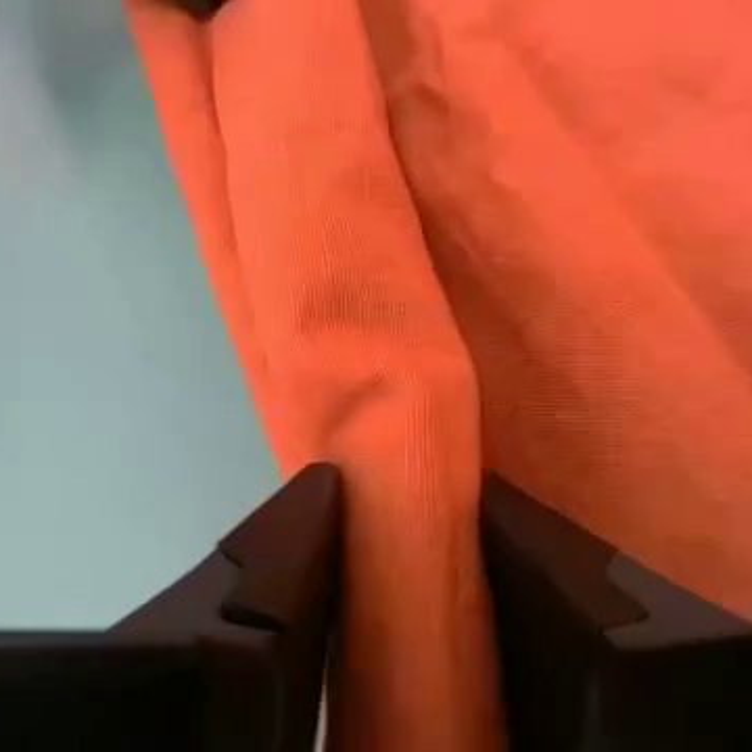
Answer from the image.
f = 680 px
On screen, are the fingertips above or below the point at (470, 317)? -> below
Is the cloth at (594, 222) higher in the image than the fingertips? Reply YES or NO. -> YES
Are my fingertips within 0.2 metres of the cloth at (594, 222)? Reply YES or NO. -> YES
